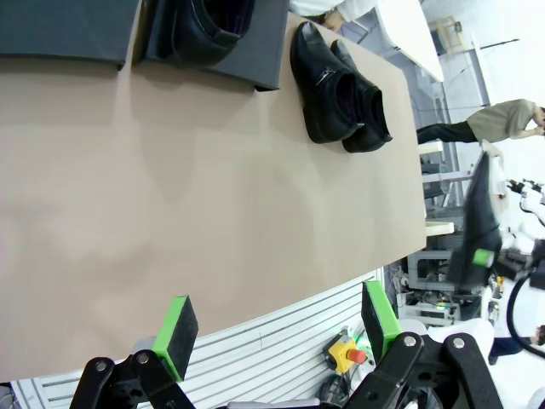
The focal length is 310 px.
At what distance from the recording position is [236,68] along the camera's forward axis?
0.398 metres

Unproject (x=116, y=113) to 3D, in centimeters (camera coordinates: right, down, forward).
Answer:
(-20.6, -12.5, 35.6)

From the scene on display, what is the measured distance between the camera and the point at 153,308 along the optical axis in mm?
378

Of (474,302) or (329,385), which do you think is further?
(474,302)

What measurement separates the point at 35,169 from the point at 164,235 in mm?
193

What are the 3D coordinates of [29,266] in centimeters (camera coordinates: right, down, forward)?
(-28.5, 6.6, 27.7)

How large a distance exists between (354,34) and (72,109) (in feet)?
9.342

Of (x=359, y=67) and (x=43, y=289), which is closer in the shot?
(x=43, y=289)

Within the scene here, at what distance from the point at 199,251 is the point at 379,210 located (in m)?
0.490

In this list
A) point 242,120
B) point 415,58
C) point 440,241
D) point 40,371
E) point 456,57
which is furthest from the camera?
point 456,57

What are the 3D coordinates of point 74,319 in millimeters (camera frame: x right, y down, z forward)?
(-243, 135, 307)

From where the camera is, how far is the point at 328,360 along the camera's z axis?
0.792 metres

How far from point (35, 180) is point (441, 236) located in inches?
116.19

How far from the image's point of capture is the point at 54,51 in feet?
0.803

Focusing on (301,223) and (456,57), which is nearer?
(301,223)

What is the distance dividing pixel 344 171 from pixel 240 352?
45.1 centimetres

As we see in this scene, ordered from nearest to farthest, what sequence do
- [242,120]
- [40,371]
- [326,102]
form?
[40,371] < [242,120] < [326,102]

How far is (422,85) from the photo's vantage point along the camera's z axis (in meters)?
3.411

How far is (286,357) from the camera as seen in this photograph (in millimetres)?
701

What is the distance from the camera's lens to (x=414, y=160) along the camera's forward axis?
0.909 metres

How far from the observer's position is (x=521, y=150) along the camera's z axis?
276.9 centimetres

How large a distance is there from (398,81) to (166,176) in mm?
815

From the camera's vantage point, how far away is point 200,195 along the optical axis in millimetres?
435
